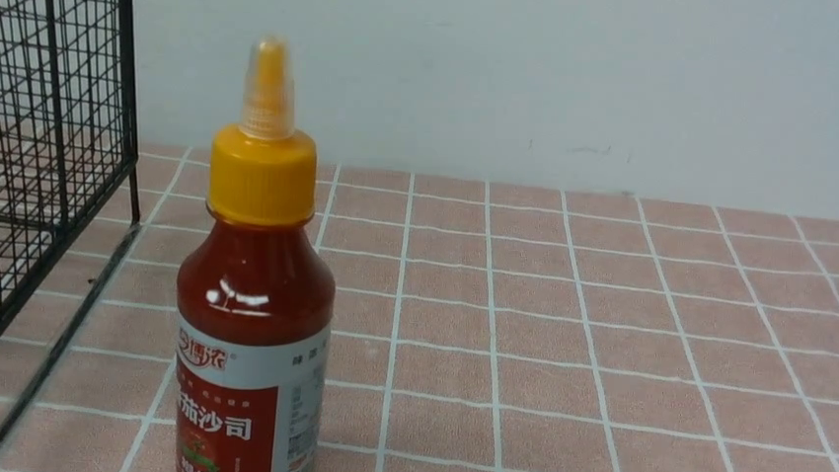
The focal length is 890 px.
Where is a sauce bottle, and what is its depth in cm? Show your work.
Location: (253, 344)
Opposite edges: (176, 289), (334, 291)
Span in the image = √((334 − 176)² + (291 − 289)²) = 158 px
Actual span ≈ 5.0 cm
Depth = focal length × actual span / span in the image = 890 × 5.0 / 158 = 28.2 cm
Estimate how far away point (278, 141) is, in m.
0.257
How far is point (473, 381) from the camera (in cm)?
41.9
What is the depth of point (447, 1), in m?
0.541
